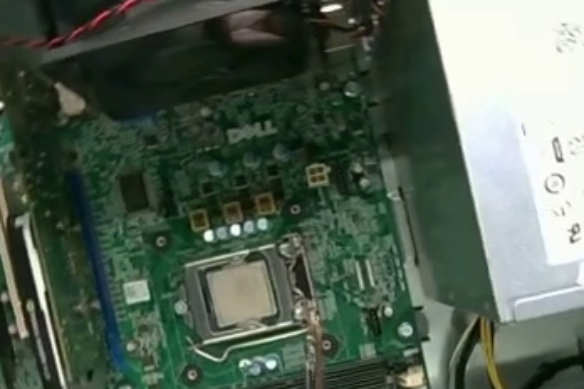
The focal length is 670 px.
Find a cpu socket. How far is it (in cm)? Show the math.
Position in the image: (242, 292)
Edges: (190, 307), (310, 280)
Size in the image = sqrt((310 - 190)**2 + (307 - 280)**2) = 123 px
Real size ~ 6.6 cm
Distance = focal length * real size / size in the image = 670 * 6.6 / 123 = 36.0 cm
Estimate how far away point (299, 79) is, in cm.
35.6
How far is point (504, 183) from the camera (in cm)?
21.3
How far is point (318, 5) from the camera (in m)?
0.30
